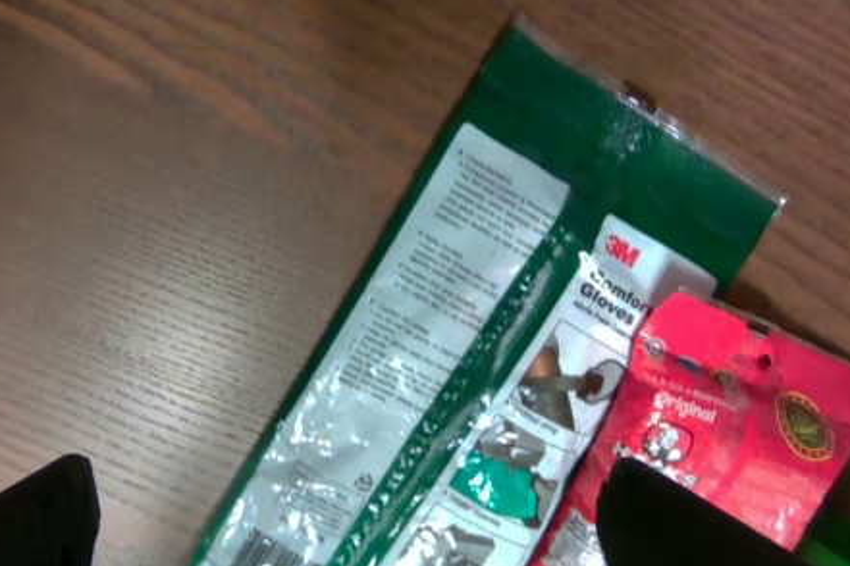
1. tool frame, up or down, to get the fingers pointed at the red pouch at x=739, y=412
Down.
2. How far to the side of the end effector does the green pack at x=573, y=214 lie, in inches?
Right by 3.8 inches.
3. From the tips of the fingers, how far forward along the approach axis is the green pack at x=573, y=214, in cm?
About 16.7 centimeters.
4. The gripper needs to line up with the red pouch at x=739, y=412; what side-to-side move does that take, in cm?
Right by 16.2 centimeters.
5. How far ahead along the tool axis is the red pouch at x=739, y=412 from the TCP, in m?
About 0.129 meters.
